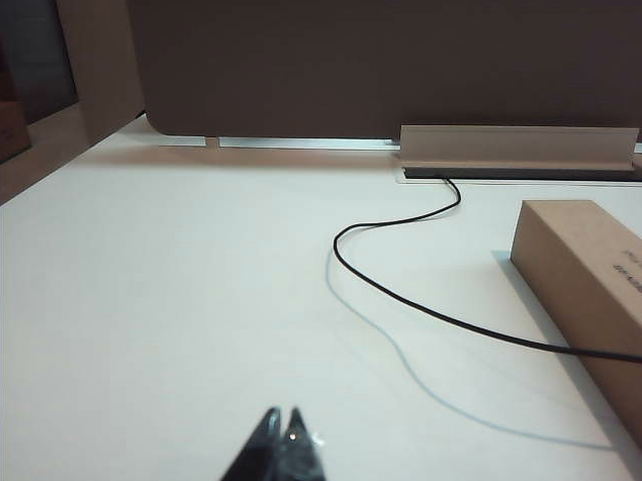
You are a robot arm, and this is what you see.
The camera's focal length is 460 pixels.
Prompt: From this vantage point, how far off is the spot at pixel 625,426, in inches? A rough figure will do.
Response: 11

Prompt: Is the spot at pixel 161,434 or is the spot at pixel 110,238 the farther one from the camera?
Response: spot at pixel 110,238

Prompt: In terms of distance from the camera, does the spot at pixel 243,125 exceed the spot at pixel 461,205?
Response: yes

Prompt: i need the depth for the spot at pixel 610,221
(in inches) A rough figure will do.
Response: 15

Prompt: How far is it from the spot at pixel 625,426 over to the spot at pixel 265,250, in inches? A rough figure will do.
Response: 13

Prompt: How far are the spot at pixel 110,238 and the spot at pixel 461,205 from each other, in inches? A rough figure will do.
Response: 17

